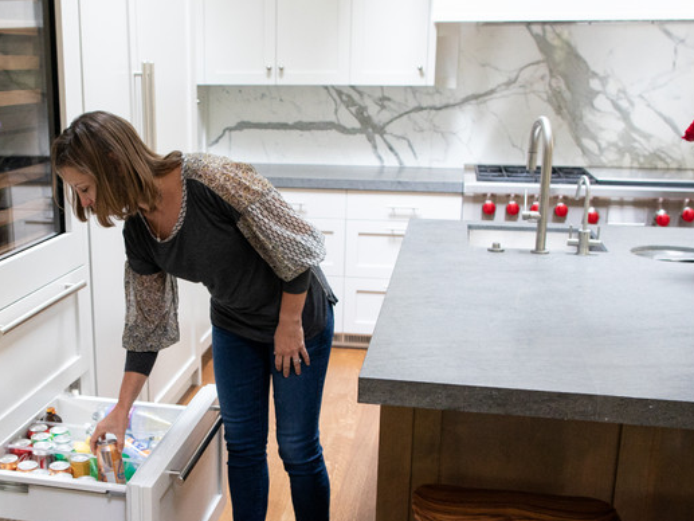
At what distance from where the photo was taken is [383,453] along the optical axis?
1.97 m

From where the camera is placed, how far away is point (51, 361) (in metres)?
2.43

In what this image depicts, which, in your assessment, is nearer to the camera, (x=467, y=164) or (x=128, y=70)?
(x=128, y=70)

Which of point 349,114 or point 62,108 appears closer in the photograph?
point 62,108

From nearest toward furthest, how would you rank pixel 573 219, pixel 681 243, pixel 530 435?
pixel 530 435
pixel 681 243
pixel 573 219

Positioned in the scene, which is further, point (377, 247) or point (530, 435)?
point (377, 247)

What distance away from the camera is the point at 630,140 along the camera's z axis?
4503 millimetres

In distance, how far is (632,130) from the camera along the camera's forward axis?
4.49m

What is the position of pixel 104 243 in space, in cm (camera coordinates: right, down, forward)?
(-75, -5, 276)

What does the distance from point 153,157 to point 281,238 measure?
1.05ft

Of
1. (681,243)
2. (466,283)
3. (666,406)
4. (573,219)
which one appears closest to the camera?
(666,406)

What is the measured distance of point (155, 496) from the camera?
1.97 m

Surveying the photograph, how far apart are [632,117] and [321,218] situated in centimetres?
152

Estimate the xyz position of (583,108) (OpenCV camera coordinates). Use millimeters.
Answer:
(1094, -710, 4493)

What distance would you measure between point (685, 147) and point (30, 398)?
132 inches

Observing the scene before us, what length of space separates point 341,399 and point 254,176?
1955 mm

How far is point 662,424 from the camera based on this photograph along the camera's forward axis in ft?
5.00

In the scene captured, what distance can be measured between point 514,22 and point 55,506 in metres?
3.05

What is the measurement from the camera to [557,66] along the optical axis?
446 centimetres

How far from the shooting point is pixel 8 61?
2214 millimetres

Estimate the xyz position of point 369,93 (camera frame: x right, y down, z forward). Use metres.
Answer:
(0.10, -0.82, 4.62)

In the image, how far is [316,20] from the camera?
14.1 ft

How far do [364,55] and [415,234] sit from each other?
5.36 feet
